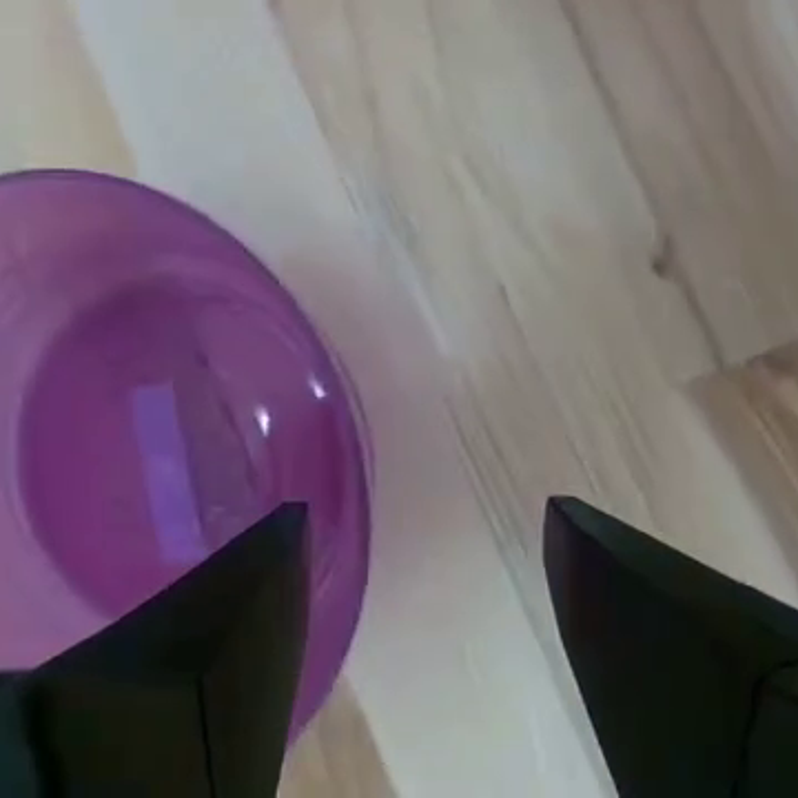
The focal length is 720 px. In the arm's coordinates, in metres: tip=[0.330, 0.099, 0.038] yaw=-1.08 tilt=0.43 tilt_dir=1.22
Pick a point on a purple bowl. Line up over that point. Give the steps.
Purple bowl: pixel (76, 433)
Where the gripper would land: (466, 489)
Error right in the image: about -0.093 m
Error up in the image: about 0.011 m
Image right, in the arm's axes = (cos(yaw), sin(yaw)) = (cos(-1.08), sin(-1.08)) = (0.471, -0.882)
Image up, in the arm's axes = (-sin(yaw), cos(yaw)) = (0.882, 0.471)
Move = error right * image right + error up * image up = -0.093 * (0.471, -0.882) + 0.011 * (0.882, 0.471) = (-0.034, 0.087) m
Target = tip + move = (0.330, 0.099) + (-0.034, 0.087) = (0.296, 0.186) m
Length of the move = sqrt((-0.034)^2 + 0.087^2) = 0.093 m
Lined up to begin with (within 0.02 m)? 0.093 >= 0.02, so no
